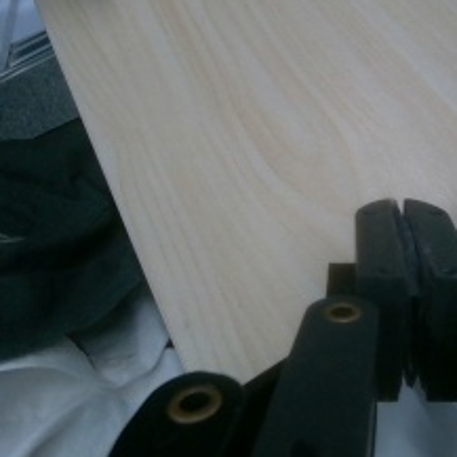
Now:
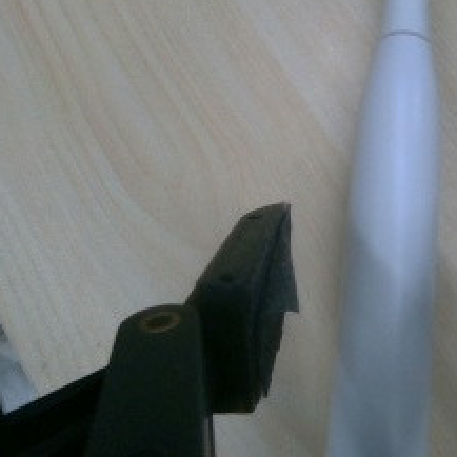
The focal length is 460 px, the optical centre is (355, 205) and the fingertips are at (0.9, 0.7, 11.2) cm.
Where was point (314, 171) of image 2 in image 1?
[448, 146]
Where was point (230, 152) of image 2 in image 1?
[365, 133]
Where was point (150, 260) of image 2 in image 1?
[291, 225]
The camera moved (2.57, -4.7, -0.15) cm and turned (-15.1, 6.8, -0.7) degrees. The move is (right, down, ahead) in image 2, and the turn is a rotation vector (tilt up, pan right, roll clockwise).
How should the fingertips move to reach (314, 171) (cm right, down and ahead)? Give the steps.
In image 1: (448, 146)
Lens distortion: small
Without the rotation = (448, 146) rotated by (15.1, -6.8, 0.7) degrees = (398, 18)
Shift in y = 18 - 171 = -153 px
Pixels from centre = 18 - 205 = -187 px
Depth = (focal length * move down - pixels from centre * move ahead) / shift = (460 * (-4.7) - (-187) * (-0.15)) / (-153) = (-2162 - 28.05) / (-153) = -2190.05 / (-153) = 14.3 cm
Right of the camera = (x - centre x) * depth / focal length = (314 - 355) * 14.3 / 460 = -1.3 cm
Down from the camera = (y - centre y) * depth / focal length = (171 - 205) * 14.3 / 460 = -1.1 cm
From the fingertips = (right, down, depth) - fingertips = (-1.3, -1.1, 14.3) - (0.9, 0.7, 11.2) = (-2.2, -1.8, 3.1) cm
Is that point where the fingertips would close? no
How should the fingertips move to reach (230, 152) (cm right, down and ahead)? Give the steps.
In image 1: (365, 133)
Lens distortion: small
Without the rotation = (365, 133) rotated by (15.1, -6.8, 0.7) degrees = (310, -1)
Shift in y = -1 - 152 = -153 px
Pixels from centre = -1 - 205 = -206 px
Depth = (focal length * move down - pixels from centre * move ahead) / shift = (460 * (-4.7) - (-206) * (-0.15)) / (-153) = (-2162 - 30.9) / (-153) = -2192.9 / (-153) = 14.3 cm
Right of the camera = (x - centre x) * depth / focal length = (230 - 355) * 14.3 / 460 = -3.9 cm
Down from the camera = (y - centre y) * depth / focal length = (152 - 205) * 14.3 / 460 = -1.6 cm
From the fingertips = (right, down, depth) - fingertips = (-3.9, -1.6, 14.3) - (0.9, 0.7, 11.2) = (-4.8, -2.3, 3.1) cm
Is that point where the fingertips would close? no
